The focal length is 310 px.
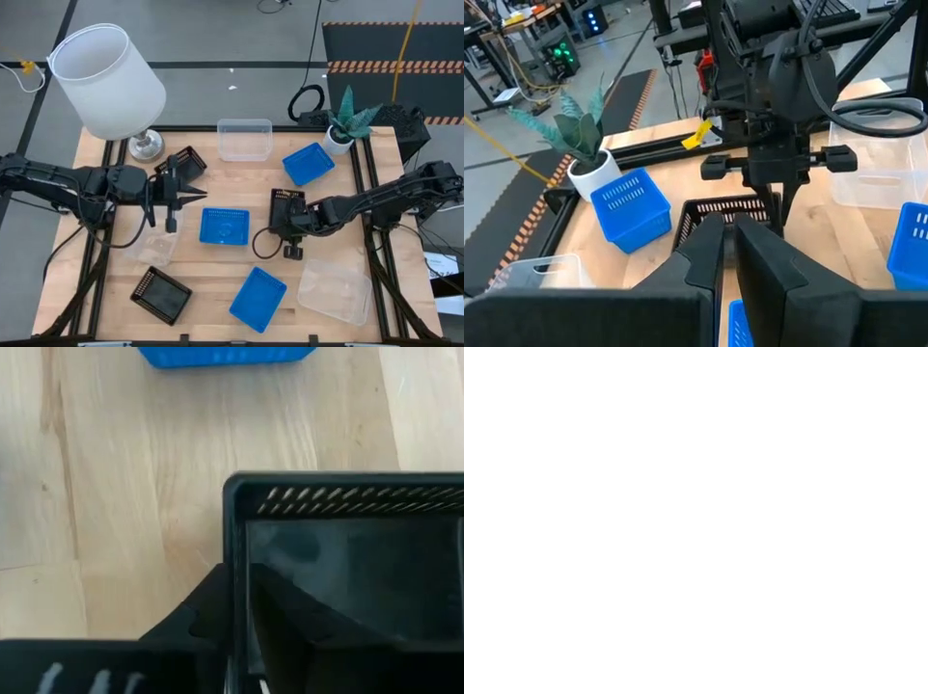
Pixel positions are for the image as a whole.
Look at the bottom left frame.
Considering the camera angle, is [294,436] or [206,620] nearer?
[206,620]

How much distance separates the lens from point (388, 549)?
0.172 m

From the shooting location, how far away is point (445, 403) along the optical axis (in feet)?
0.627

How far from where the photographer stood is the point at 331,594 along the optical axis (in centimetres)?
17.0

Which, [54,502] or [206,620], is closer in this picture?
[206,620]

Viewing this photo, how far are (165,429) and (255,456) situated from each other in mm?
52

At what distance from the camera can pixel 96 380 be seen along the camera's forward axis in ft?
0.566

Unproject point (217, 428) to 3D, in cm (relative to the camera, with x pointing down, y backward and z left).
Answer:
(-5.2, -17.7, 0.9)

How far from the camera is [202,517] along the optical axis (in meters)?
0.173

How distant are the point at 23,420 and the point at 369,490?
0.181 metres

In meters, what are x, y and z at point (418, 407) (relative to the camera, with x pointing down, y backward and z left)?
(-0.066, -0.189, -0.108)

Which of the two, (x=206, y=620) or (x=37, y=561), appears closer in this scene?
(x=206, y=620)

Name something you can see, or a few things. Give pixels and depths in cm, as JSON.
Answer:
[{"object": "table", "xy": [141, 462], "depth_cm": 17.2}, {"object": "black basket", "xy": [363, 568], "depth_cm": 17.1}]

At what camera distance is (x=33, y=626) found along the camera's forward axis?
161mm

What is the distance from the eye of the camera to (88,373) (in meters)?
0.172

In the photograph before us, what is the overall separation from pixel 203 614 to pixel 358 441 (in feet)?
0.511

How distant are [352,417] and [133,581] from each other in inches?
6.10

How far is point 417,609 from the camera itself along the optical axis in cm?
17.3
